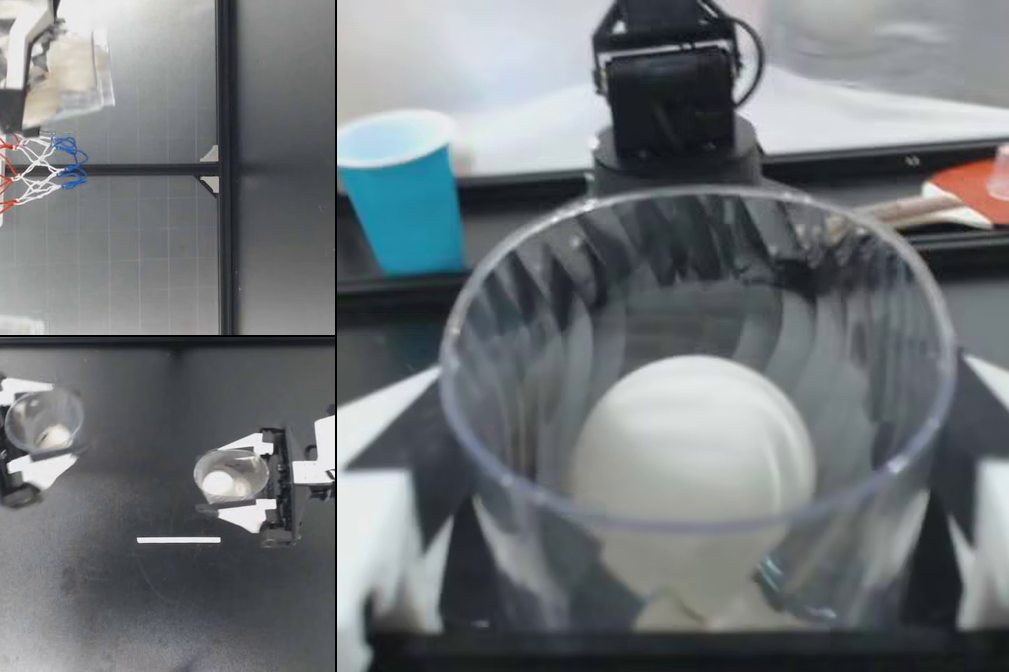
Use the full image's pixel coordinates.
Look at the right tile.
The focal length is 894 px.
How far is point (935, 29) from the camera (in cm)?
89.2
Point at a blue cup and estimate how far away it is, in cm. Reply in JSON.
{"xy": [394, 190], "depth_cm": 61.4}
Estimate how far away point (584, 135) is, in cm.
91.2
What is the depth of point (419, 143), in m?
0.646
